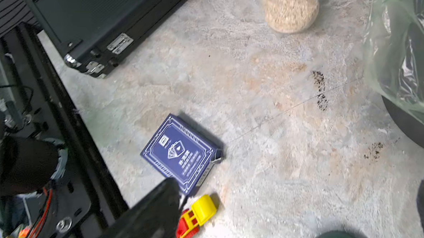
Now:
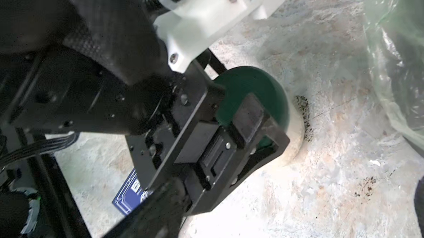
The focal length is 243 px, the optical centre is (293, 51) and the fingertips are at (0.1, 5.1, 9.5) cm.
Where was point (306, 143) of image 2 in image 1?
[321, 112]
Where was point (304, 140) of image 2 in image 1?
[319, 109]
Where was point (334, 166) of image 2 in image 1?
[346, 133]
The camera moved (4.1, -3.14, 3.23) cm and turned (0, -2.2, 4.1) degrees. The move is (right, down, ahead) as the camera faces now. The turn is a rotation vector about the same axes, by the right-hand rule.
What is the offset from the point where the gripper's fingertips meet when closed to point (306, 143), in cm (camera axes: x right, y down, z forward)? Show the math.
In image 1: (321, 112)
Lens distortion: small
Corrected for the turn = (321, 112) rotated by (0, 2.2, -4.1) degrees = (335, 110)
Parallax in y = 110 - 143 = -33 px
Pixels from centre = 110 - 51 = 59 px
Depth = (focal length · move down - pixels from centre · move ahead) / parallax = (243 · (-3.14) - 59 · 3.23) / (-33) = (-763.02 - 190.57) / (-33) = -953.59 / (-33) = 28.9 cm
Right of the camera ≈ 1.5 cm
Down from the camera ≈ 10.3 cm
Offset = (right, down, depth) - fingertips = (1.5, 10.3, 28.9) - (0.1, 5.1, 9.5) = (1.4, 5.2, 19.4) cm
Between the fingers? no
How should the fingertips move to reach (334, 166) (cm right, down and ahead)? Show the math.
In image 1: (346, 133)
Lens distortion: small
Corrected for the turn = (346, 133) rotated by (0, 2.2, -4.1) degrees = (362, 129)
Parallax in y = 129 - 166 = -37 px
Pixels from centre = 129 - 51 = 78 px
Depth = (focal length · move down - pixels from centre · move ahead) / parallax = (243 · (-3.14) - 78 · 3.23) / (-37) = (-763.02 - 251.94) / (-37) = -1014.96 / (-37) = 27.4 cm
Right of the camera ≈ 4.6 cm
Down from the camera ≈ 12.2 cm
Offset = (right, down, depth) - fingertips = (4.6, 12.2, 27.4) - (0.1, 5.1, 9.5) = (4.5, 7.1, 17.9) cm
Between the fingers? no
